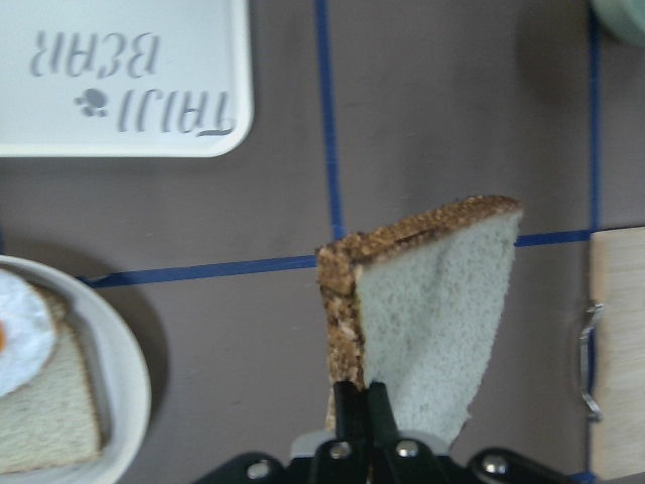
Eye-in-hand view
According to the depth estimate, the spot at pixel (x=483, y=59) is 15 inches from the camera.
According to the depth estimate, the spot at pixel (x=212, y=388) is 15 inches from the camera.
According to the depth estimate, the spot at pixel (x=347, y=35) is 14 inches from the camera.
